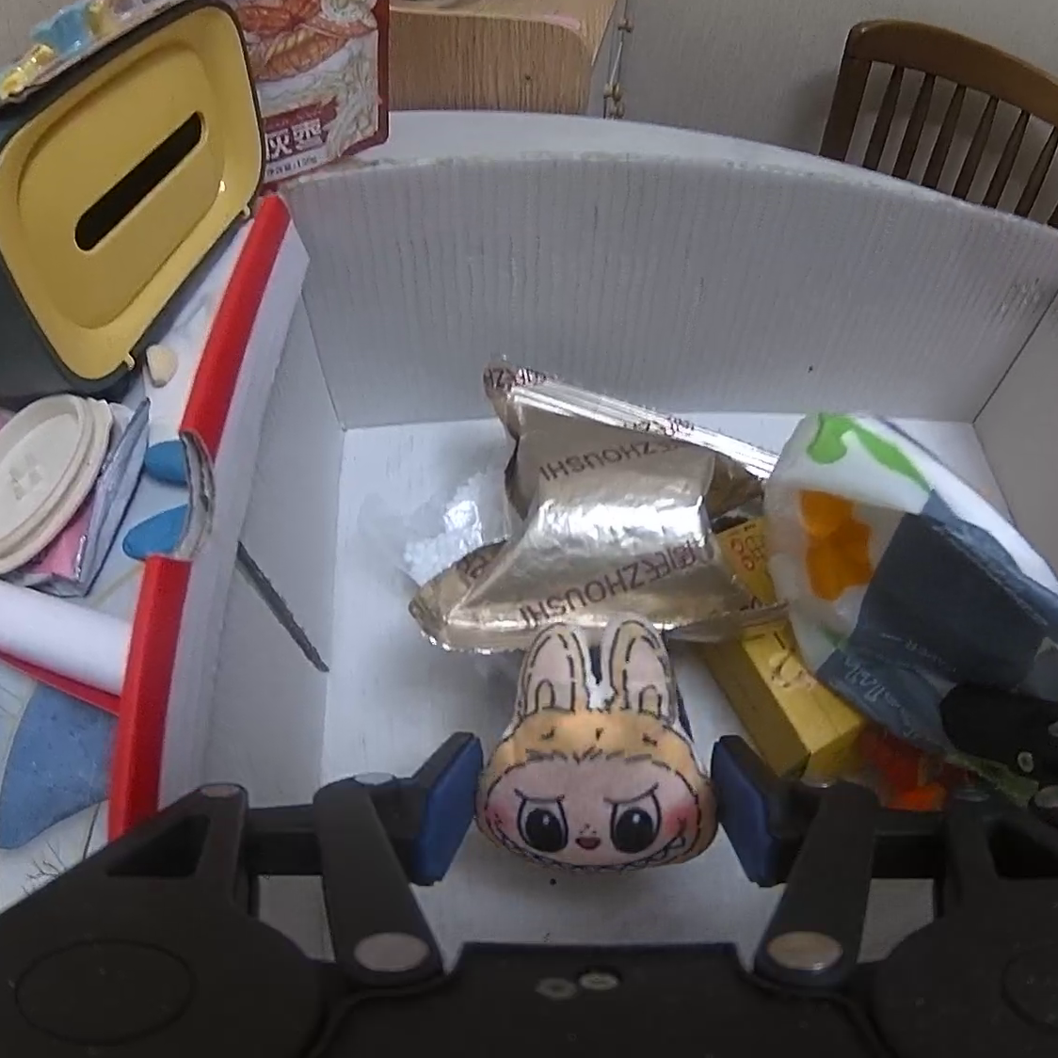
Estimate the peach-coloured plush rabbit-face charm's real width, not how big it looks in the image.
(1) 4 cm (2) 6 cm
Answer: 1
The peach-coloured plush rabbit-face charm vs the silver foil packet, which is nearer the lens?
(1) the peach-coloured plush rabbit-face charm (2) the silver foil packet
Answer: 1
